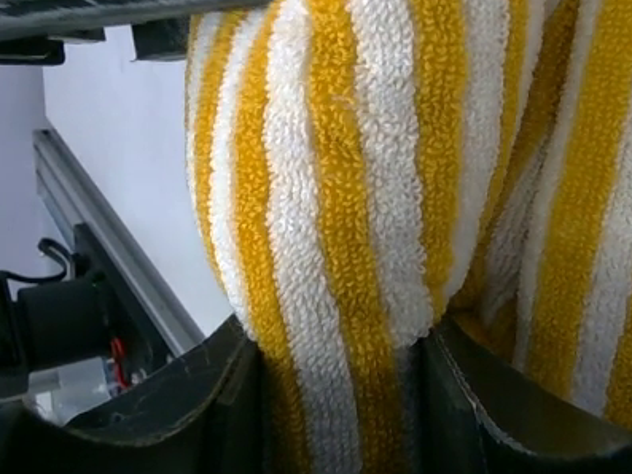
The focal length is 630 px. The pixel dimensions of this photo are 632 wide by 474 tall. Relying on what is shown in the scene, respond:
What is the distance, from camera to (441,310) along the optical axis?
111mm

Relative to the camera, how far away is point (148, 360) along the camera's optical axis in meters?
0.423

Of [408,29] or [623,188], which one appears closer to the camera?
[408,29]

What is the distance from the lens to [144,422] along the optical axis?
0.242 feet

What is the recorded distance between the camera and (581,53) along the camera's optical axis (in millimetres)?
114

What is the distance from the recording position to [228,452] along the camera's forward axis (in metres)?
0.073

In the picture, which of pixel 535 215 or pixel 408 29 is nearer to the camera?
pixel 408 29

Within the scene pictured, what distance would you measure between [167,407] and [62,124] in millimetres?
583

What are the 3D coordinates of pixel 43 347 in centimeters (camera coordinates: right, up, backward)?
(-18.9, -7.7, -44.6)

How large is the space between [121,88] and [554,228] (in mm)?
360

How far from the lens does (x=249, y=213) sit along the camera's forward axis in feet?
0.336

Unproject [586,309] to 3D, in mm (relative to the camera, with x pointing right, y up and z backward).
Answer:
(55, -15, -123)

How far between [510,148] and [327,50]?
40 millimetres

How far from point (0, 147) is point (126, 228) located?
299 mm

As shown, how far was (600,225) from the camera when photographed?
0.118 metres

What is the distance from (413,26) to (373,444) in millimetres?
71

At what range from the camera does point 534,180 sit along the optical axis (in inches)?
5.05

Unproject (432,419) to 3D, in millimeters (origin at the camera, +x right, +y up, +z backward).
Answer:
(16, -26, -88)

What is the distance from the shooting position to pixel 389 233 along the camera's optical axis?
10.0cm

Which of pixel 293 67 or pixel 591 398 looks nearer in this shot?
pixel 293 67

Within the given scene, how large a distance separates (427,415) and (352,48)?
0.186 feet
